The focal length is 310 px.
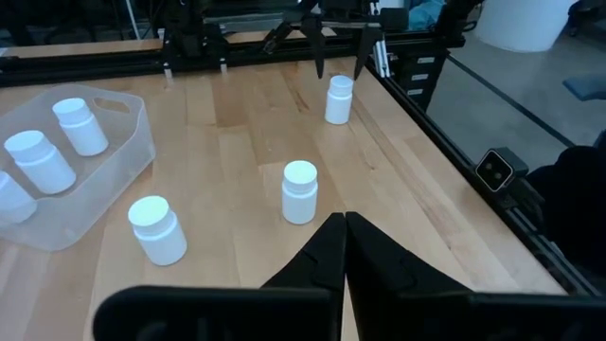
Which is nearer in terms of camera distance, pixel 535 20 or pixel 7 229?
pixel 7 229

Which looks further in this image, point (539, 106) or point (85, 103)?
point (539, 106)

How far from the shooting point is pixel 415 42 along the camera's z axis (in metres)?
0.725

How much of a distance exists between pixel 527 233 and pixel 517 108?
2310 mm

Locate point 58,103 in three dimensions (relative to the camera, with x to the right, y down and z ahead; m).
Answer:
(-0.317, -0.089, 0.387)

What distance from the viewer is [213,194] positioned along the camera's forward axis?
1.284 feet

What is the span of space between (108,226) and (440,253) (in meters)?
0.382

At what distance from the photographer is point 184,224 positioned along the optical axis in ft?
1.173

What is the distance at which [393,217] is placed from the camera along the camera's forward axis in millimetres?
379

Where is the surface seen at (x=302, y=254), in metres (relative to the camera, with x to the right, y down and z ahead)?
(-0.001, 0.019, 0.073)

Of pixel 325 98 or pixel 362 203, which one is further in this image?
pixel 325 98

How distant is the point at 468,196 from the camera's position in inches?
16.17

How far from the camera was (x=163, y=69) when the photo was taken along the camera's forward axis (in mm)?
598

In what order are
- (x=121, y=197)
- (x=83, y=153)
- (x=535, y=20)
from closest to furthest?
(x=121, y=197)
(x=83, y=153)
(x=535, y=20)

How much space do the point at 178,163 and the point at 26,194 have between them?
167 millimetres

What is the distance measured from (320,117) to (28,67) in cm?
55.3

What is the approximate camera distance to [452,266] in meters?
0.334

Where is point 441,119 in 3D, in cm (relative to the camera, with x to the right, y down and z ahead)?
(92.1, -36.4, 206.9)

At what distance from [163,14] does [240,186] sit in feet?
1.363

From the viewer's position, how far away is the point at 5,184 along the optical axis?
31.8cm

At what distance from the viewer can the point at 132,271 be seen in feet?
1.029

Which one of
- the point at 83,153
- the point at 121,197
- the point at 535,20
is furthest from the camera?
the point at 535,20

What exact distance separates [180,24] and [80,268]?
455 mm
